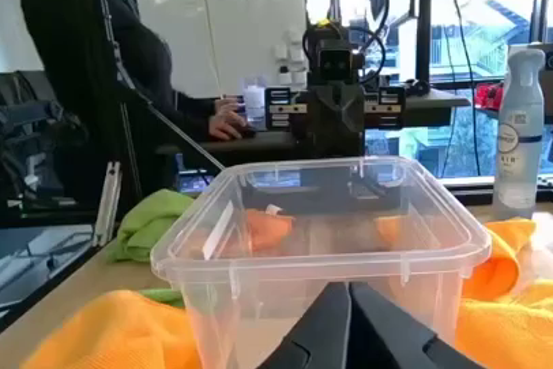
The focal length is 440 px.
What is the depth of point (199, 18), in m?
3.178
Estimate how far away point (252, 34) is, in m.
3.226
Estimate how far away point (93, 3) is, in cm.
65.7
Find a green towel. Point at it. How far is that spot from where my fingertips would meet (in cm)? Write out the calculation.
Where the fingertips would meet: at (353, 302), depth ≈ 10.9 cm
Green towel: at (155, 213), depth ≈ 60.1 cm
Ahead = object depth − fingertip depth = 60.1 − 10.9 = 49.2 cm
Right of the fingertips ≈ -22.1 cm
Down from the fingertips ≈ -3.7 cm
Straight-line distance = √(ahead² + right² + down²) = √(49.2² + (-22.1)² + (-3.7)²) = 54.1 cm
